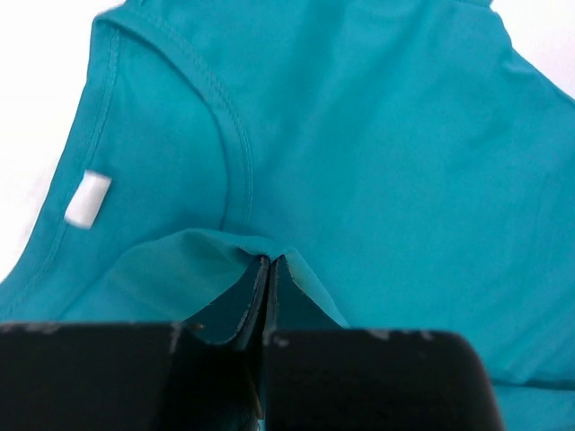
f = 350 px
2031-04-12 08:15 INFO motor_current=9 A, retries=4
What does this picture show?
A dark two-fingered gripper pinches a fold of a teal garment with a small white tag, which is lying on a white surface.
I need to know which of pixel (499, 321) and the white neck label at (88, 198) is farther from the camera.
Pixel (499, 321)
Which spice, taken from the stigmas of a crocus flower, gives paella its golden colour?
Saffron
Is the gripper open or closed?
The gripper is closed.
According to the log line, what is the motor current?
9 A
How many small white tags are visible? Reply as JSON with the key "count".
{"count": 1}
